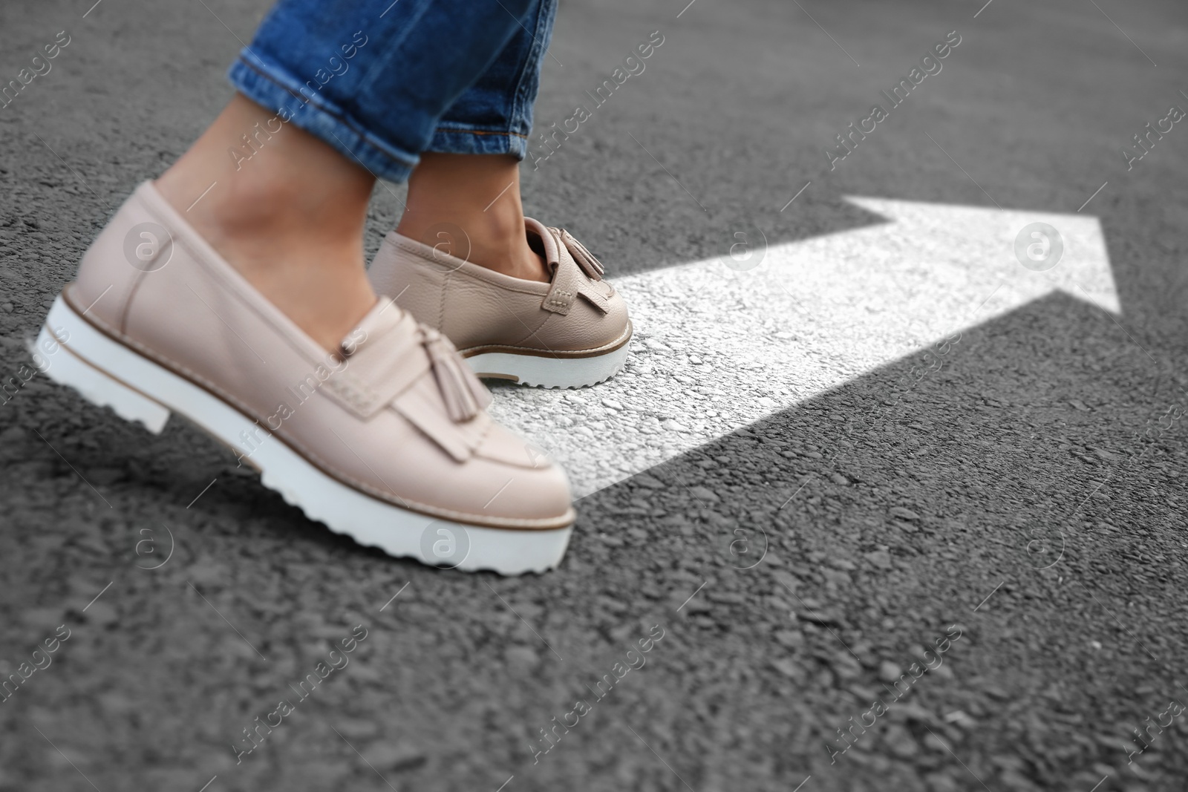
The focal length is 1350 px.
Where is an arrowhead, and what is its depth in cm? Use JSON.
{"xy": [998, 249], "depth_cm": 128.4}
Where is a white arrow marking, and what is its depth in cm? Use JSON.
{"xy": [795, 326], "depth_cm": 97.3}
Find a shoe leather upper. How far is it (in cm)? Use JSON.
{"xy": [312, 390], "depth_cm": 57.9}
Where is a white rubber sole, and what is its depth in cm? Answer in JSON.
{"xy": [273, 459], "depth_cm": 58.7}
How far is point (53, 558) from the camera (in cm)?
54.9
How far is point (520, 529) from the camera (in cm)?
59.5
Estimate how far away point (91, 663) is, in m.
0.509
